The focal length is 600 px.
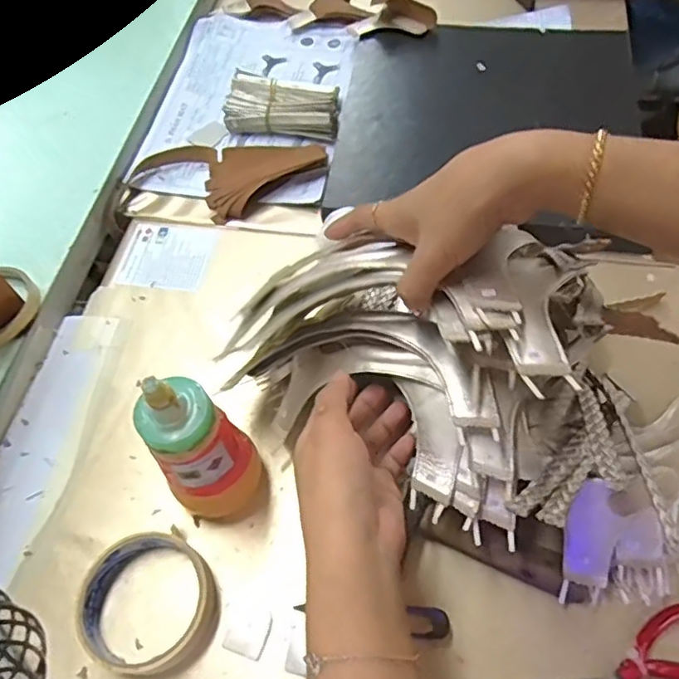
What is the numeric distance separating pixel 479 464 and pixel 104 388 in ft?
1.052

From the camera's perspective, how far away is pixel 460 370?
0.385m

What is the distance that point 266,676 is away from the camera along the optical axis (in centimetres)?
38.8

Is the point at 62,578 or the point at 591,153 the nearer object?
the point at 591,153

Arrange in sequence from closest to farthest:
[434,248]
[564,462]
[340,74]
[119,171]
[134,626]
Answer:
[434,248], [564,462], [134,626], [119,171], [340,74]

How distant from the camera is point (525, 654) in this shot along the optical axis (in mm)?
388

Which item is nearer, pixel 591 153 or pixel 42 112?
pixel 591 153

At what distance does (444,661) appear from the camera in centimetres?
38.5

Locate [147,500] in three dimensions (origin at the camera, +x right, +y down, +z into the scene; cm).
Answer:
(-14.6, 12.2, 45.4)

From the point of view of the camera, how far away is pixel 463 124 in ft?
2.078

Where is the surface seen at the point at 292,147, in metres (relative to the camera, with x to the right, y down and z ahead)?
(-0.050, -0.205, 0.640)

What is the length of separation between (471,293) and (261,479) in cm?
21.8

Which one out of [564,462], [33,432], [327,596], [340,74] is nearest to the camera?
[327,596]

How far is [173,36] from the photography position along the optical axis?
0.725 meters

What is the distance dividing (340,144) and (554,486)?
41.8 cm

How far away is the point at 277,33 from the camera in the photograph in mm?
747

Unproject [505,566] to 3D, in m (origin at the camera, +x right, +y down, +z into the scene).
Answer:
(0.111, 0.152, 0.401)

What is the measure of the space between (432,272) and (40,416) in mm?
355

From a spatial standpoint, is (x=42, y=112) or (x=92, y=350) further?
(x=42, y=112)

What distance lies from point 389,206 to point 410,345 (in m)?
0.093

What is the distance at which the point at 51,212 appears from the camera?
582 mm

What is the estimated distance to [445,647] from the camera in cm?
38.9

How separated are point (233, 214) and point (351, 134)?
0.504 ft
